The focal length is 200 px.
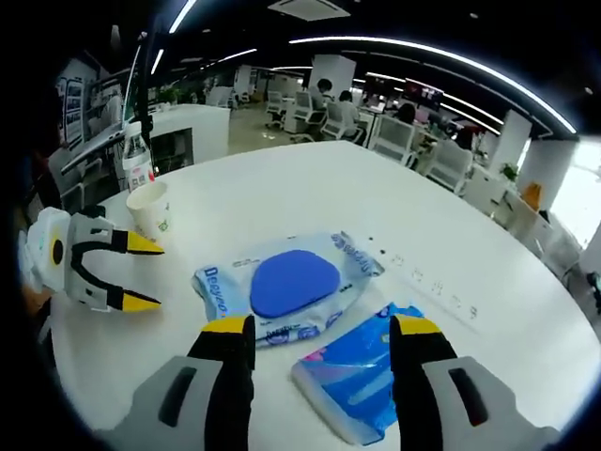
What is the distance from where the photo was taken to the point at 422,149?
2.754m

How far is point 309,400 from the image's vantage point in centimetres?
13.7

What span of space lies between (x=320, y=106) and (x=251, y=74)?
2.969 meters

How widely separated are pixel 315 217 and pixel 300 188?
0.368ft

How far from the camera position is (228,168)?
47.8 centimetres

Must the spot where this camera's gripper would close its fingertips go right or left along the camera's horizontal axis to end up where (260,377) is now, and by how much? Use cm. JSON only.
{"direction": "left", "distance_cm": 6.5}

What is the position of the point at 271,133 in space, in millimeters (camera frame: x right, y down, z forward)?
(-895, -1932, 3615)

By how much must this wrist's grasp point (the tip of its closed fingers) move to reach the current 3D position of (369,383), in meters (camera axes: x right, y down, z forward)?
(0.029, 0.062, -0.012)

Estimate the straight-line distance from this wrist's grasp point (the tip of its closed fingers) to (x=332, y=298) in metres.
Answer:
0.099

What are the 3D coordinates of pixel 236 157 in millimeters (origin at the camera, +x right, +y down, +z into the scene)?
(-245, -222, 547)

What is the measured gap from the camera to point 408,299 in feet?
0.833

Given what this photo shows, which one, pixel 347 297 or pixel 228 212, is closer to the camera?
pixel 347 297

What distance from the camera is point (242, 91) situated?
4.292m

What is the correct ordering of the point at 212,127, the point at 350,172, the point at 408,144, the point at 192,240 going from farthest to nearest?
the point at 408,144 > the point at 212,127 > the point at 350,172 > the point at 192,240

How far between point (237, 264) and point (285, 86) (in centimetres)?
614.9

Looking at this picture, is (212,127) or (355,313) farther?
(212,127)

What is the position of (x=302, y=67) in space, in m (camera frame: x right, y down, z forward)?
(-0.391, -4.687, 4.322)

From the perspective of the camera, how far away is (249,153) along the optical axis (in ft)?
1.912

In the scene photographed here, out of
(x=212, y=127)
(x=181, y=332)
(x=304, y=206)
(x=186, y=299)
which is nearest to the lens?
(x=181, y=332)

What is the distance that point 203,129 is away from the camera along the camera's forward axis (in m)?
1.454

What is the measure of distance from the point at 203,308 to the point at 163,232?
14.4 centimetres

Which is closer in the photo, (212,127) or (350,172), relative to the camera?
(350,172)

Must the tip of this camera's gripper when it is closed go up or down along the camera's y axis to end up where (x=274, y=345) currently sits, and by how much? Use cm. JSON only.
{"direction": "down", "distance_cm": 6.4}

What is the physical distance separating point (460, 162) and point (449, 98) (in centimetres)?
290.9

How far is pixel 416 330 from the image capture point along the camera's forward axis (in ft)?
0.268

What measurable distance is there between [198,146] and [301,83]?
466.2cm

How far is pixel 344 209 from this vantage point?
0.410 metres
